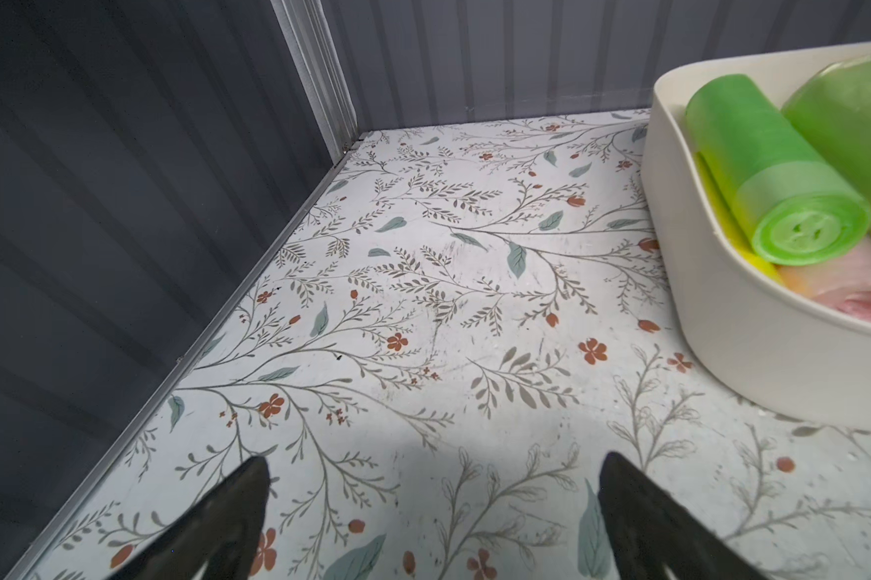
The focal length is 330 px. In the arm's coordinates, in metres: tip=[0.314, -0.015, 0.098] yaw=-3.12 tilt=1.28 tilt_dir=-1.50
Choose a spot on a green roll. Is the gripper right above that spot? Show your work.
Green roll: pixel (774, 192)
Going straight down, the gripper lands at: (462, 542)
Offset right in the image ≈ 0.168 m
Offset up in the image ≈ 0.110 m
Image right, in the arm's axes = (cos(yaw), sin(yaw)) = (cos(-3.12), sin(-3.12)) = (-1.000, -0.022)
Image up, in the arm's axes = (-sin(yaw), cos(yaw)) = (0.022, -1.000)
Move = offset right · image right + offset up · image up = 0.168 · (-1.000, -0.022) + 0.110 · (0.022, -1.000) = (-0.166, -0.114) m
Goal = tip + move = (0.314, -0.015) + (-0.166, -0.114) = (0.148, -0.129) m
Length of the move = √((-0.166)² + (-0.114)²) = 0.201 m
Lined up (within 0.02 m)? 0.201 ≥ 0.02, so no
